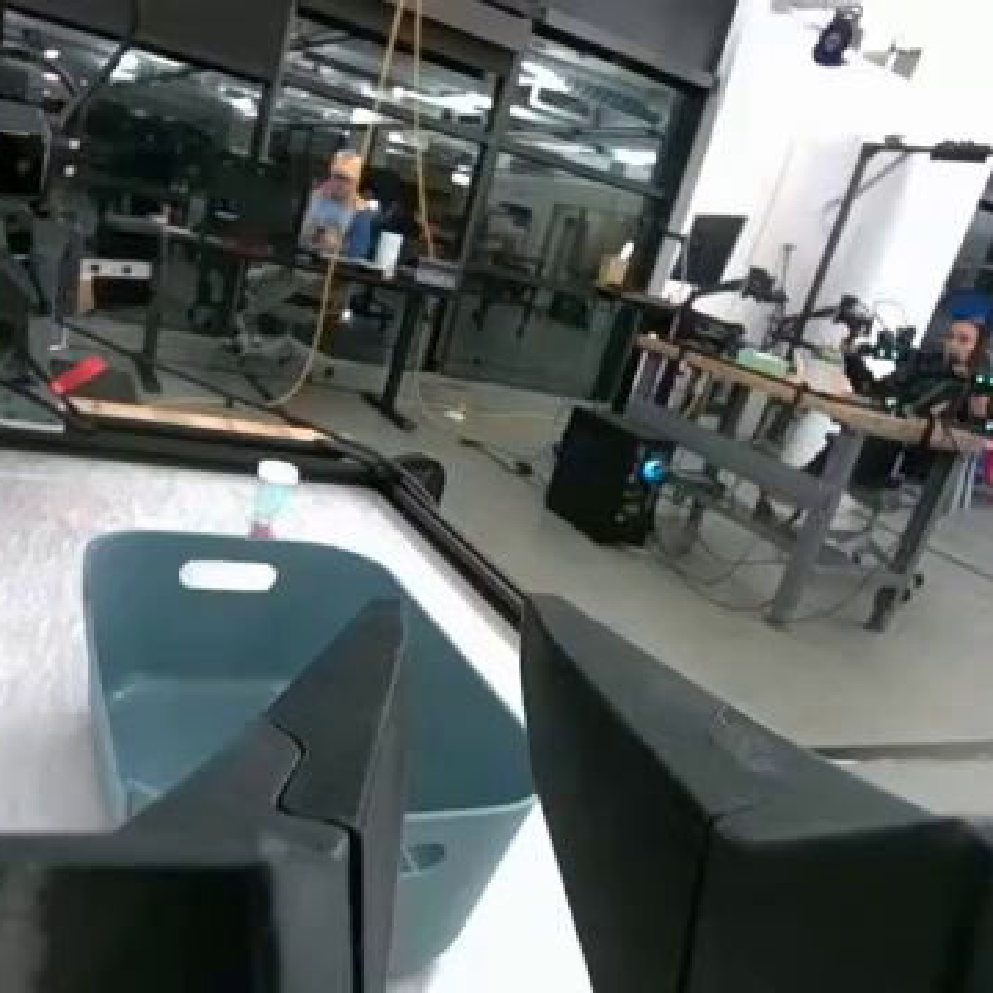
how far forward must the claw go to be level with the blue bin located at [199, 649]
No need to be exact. approx. 0.28 m
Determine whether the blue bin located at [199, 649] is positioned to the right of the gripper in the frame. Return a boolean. false
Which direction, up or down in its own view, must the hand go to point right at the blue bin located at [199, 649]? down
